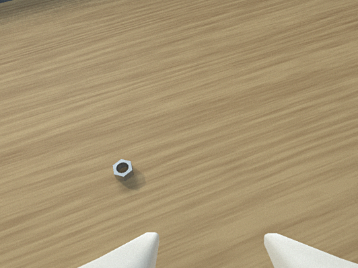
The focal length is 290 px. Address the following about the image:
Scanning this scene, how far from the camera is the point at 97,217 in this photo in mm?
189

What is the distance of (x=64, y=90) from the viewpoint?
26.4 cm

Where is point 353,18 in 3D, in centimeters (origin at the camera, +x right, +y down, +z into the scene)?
(18.1, -12.0, 30.5)

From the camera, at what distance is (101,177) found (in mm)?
207

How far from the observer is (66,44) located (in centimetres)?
30.8

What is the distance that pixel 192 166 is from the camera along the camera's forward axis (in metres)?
0.21

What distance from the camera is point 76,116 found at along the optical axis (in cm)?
24.4

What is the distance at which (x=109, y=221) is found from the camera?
186mm

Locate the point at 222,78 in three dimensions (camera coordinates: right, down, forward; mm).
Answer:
(39, -50, 262)

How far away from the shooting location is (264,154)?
0.690 ft

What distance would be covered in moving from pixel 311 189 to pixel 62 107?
20.7cm

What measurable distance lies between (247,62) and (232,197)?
0.454 ft

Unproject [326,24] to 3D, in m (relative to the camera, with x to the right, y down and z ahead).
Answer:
(0.151, -0.111, 0.301)

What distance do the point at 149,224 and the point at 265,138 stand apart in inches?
4.20

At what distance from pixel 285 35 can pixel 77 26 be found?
22.4 centimetres

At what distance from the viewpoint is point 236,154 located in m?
0.21

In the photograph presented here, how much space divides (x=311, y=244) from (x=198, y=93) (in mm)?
144
